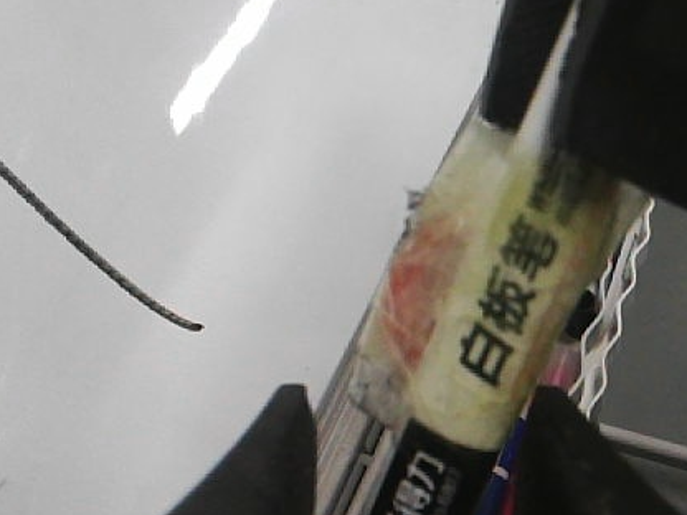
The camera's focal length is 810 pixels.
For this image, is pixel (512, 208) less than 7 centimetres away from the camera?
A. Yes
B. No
B
